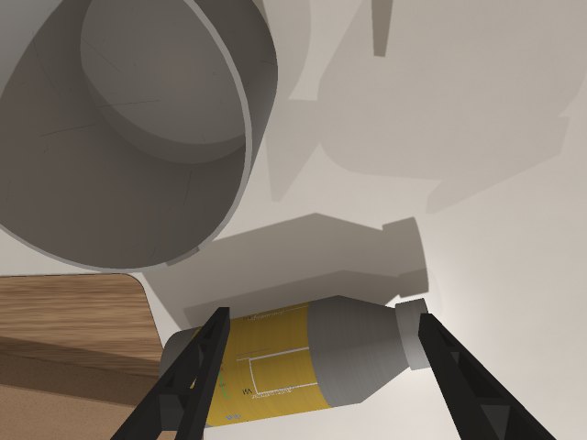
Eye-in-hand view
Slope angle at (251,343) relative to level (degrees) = 66
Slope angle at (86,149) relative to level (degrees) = 87
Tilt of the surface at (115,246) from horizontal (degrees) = 87
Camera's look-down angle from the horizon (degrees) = 61
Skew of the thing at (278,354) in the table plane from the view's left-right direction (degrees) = 20
